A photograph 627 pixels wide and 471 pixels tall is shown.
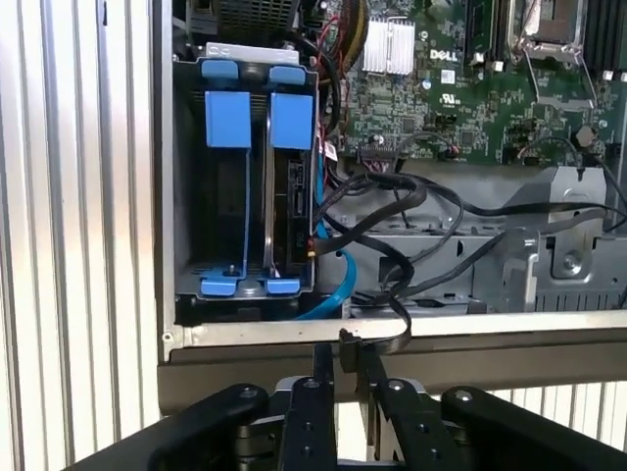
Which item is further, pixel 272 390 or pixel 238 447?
pixel 272 390

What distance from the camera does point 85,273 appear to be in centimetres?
32.6

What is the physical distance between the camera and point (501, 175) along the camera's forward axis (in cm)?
37.9

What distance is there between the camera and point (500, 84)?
356 millimetres

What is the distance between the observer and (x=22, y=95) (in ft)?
0.998

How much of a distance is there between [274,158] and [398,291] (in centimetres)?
12.3

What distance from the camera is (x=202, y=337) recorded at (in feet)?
0.593

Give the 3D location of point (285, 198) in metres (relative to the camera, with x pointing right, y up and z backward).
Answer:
(-0.014, 0.022, -0.200)

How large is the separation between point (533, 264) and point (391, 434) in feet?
0.566

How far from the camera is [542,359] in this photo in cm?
21.7

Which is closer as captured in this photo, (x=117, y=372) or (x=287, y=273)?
(x=287, y=273)

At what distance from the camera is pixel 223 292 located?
18.7 centimetres

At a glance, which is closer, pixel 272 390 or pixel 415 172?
pixel 272 390

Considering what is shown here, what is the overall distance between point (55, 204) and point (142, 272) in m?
0.088

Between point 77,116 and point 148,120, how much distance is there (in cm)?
5.5

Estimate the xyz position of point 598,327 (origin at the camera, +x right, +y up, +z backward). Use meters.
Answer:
(0.166, -0.050, -0.223)

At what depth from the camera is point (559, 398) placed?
0.421 meters
